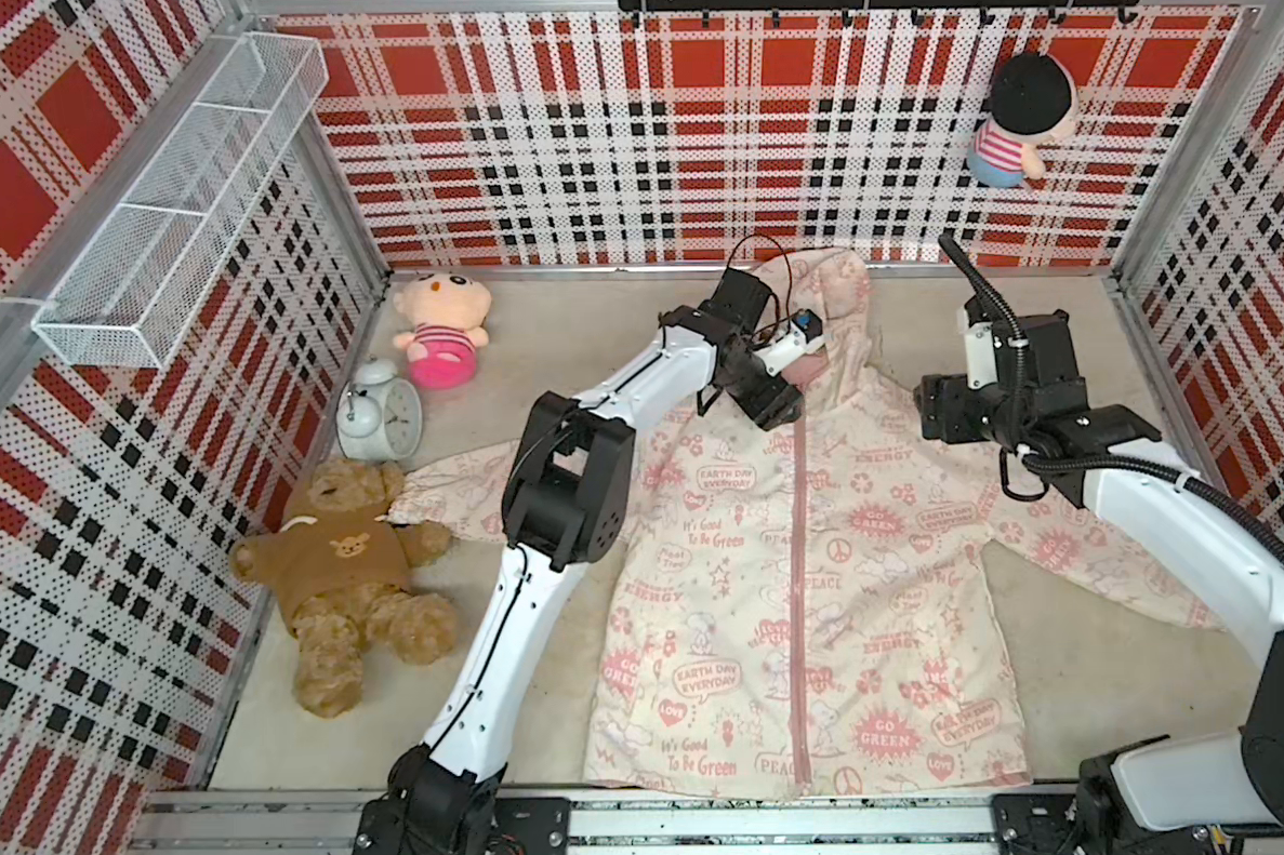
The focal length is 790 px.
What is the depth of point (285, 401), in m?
1.033
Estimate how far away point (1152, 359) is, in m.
1.178
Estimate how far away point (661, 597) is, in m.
0.900
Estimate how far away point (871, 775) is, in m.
0.784
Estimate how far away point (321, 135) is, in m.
1.072
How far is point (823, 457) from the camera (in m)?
1.017
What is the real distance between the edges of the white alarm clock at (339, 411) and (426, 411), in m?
0.130
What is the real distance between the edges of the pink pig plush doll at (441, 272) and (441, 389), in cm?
16.4
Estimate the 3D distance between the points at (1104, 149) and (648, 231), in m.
0.676
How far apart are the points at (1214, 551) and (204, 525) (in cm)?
95.9
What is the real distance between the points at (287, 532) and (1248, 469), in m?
1.156
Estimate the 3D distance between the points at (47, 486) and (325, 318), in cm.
49.8
